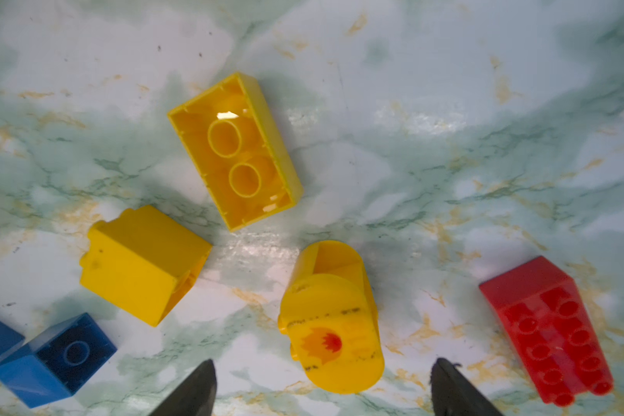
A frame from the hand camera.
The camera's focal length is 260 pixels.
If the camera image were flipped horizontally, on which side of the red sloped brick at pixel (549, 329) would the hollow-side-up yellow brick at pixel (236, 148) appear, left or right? right
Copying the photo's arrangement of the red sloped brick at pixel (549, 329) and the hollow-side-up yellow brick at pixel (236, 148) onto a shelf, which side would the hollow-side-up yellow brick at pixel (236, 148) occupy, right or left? left
